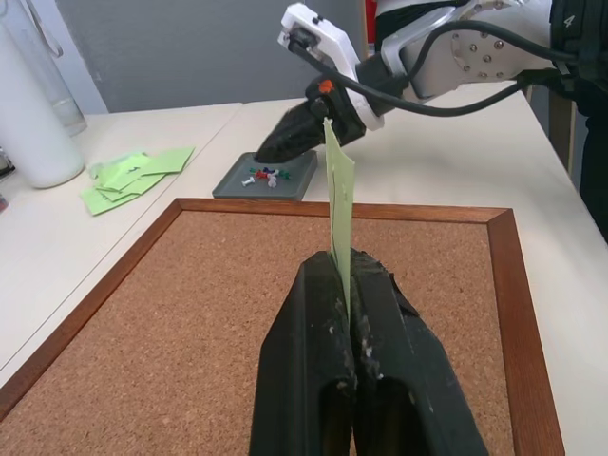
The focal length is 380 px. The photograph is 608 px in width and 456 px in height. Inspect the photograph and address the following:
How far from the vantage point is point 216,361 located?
0.711 feet

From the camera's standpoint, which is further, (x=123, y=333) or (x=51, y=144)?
(x=51, y=144)

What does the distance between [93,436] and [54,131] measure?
41.8 cm

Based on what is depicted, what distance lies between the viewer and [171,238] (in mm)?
322

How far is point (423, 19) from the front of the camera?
276 mm

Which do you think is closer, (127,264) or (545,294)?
(545,294)

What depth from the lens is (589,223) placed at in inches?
10.85

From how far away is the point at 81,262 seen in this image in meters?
0.339

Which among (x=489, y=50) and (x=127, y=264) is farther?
(x=127, y=264)

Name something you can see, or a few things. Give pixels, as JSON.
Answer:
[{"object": "green note", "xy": [339, 194]}]

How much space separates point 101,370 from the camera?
0.738ft

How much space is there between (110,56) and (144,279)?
745mm

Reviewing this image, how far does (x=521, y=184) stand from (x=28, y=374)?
0.394 metres

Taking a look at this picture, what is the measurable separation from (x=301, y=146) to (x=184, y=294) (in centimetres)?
16.4

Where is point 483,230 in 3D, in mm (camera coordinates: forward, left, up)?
(279, -135, 1)

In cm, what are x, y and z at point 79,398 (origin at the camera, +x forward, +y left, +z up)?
(21.2, 12.8, -9.6)

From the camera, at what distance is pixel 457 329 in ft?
0.698

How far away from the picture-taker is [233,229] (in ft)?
1.043
